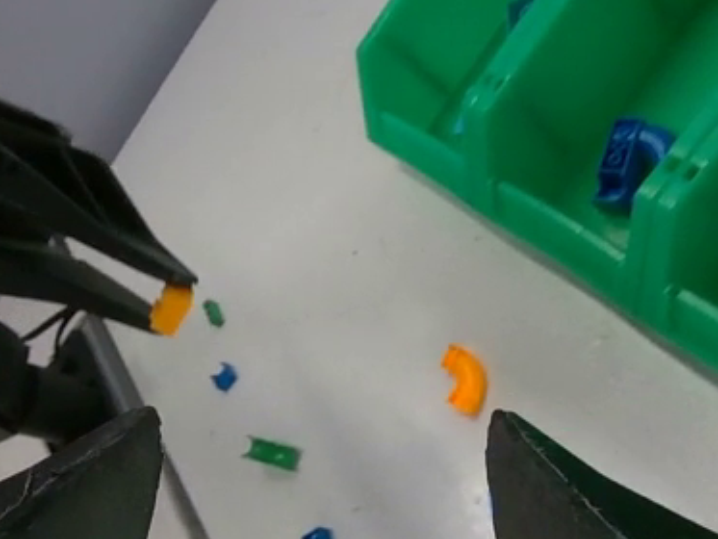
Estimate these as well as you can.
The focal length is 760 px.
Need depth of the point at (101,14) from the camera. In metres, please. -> 0.819 metres
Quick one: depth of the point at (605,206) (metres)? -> 0.403 metres
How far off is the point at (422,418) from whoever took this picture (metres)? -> 0.444 metres
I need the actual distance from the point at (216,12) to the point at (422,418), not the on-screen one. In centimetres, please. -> 55.3 centimetres
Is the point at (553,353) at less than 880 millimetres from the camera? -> yes
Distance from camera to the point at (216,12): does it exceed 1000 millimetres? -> no
